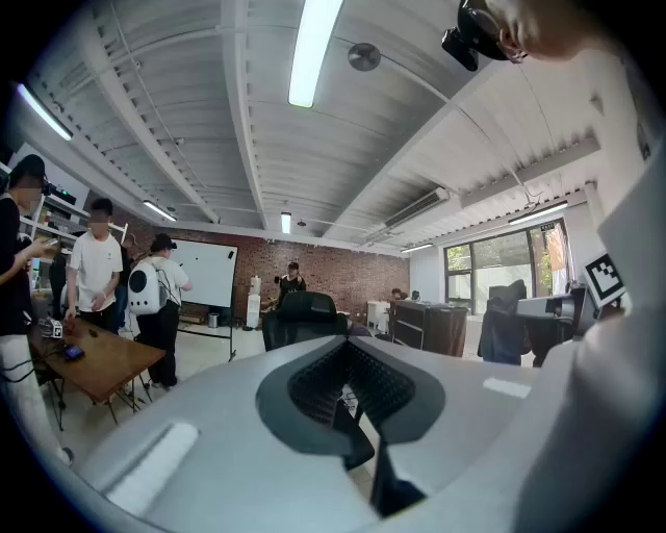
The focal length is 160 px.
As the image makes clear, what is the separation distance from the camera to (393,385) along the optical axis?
0.209 ft

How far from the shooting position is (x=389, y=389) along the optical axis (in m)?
0.065

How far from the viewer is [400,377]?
61 millimetres

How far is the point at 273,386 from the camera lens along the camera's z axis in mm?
52

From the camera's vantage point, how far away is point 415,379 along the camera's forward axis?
55 millimetres

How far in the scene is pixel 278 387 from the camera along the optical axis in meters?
0.052
